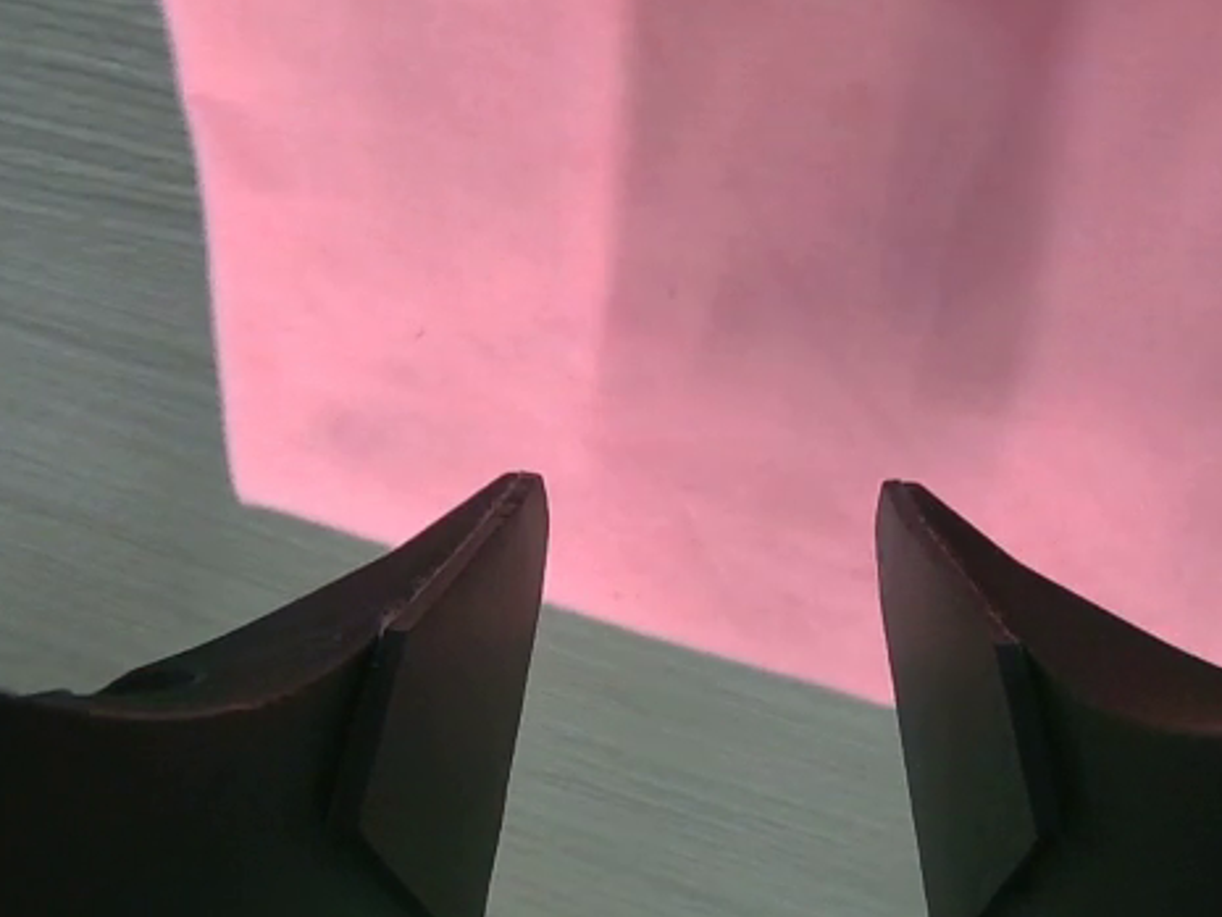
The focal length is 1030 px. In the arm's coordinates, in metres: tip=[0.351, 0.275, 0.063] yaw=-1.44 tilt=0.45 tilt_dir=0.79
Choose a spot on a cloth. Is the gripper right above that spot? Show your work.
Cloth: at (716, 135)
Going straight down, the gripper lands at: (773, 367)
Offset right in the image ≈ -0.011 m
Offset up in the image ≈ 0.041 m
Image right, in the arm's axes = (cos(yaw), sin(yaw)) = (cos(-1.44), sin(-1.44)) = (0.130, -0.991)
Image up, in the arm's axes = (-sin(yaw), cos(yaw)) = (0.991, 0.130)
Move = offset right * image right + offset up * image up = -0.011 * (0.130, -0.991) + 0.041 * (0.991, 0.130) = (0.039, 0.016) m
Target = tip + move = (0.351, 0.275) + (0.039, 0.016) = (0.390, 0.291) m
Length of the move = sqrt(0.039^2 + 0.016^2) = 0.042 m
Lined up (within 0.02 m)? 0.042 >= 0.02, so no
